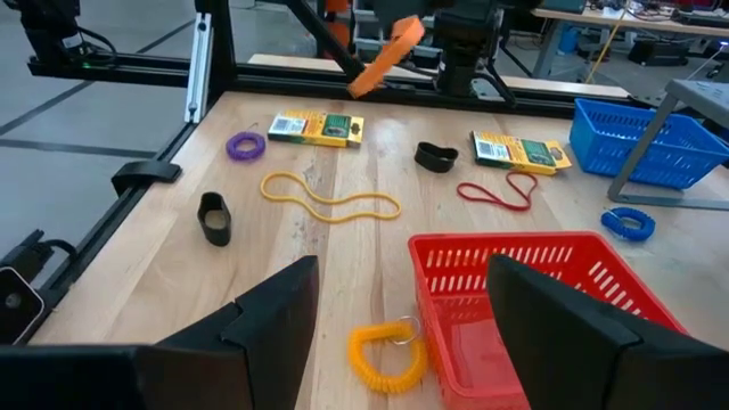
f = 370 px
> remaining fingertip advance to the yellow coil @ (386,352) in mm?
105 mm.
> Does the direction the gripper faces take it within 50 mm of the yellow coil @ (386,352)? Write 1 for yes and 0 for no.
0
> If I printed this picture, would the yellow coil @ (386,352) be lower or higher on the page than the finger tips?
Lower.
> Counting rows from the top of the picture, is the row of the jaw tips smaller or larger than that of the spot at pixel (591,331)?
Smaller.
